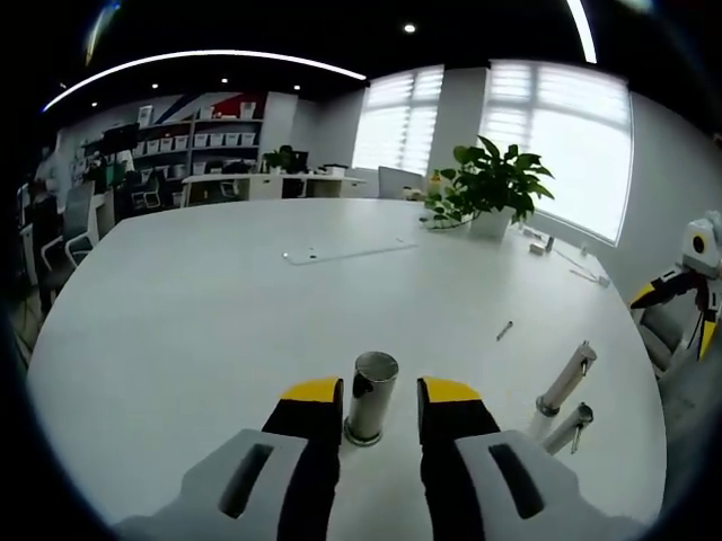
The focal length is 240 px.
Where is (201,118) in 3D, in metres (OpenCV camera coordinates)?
(-3.246, -2.911, 2.798)

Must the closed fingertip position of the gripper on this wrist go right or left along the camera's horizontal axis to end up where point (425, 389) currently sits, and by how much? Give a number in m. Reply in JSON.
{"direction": "right", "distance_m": 0.017}

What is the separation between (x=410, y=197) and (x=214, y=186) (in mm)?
3780

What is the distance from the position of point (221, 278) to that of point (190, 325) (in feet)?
0.325

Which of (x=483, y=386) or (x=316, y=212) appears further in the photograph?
(x=316, y=212)

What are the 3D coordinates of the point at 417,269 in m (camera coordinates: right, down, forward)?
(0.068, -0.010, 0.388)

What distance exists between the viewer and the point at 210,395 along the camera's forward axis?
12.2 centimetres

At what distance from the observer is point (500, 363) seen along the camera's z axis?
0.662 feet

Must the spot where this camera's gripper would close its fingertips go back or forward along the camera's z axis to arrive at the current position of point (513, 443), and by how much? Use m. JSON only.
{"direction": "back", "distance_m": 0.065}

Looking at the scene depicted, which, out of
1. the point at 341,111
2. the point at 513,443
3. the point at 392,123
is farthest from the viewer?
the point at 341,111

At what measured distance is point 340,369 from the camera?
17.6cm

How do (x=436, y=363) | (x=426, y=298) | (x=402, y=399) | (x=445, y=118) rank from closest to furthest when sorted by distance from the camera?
1. (x=402, y=399)
2. (x=436, y=363)
3. (x=426, y=298)
4. (x=445, y=118)

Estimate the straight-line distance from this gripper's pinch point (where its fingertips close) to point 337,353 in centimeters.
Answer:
8.5

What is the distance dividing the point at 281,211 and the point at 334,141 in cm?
435.1

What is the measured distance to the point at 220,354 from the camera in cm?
15.8

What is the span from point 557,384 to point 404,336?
15.2cm

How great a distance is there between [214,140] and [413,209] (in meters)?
4.441

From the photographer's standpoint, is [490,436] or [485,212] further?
[485,212]

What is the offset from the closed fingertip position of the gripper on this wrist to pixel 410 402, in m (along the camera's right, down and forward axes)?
(0.021, 0.033, 0.039)

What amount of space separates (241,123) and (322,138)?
1783 millimetres

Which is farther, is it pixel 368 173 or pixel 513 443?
pixel 368 173

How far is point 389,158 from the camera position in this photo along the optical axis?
10.735 feet

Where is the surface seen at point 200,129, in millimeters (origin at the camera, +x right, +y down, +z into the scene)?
(-3297, -2747, 2913)

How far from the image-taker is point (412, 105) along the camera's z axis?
276.4cm

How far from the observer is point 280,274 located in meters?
0.301

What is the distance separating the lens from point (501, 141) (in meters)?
2.011

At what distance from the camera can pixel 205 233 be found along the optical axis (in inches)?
15.88
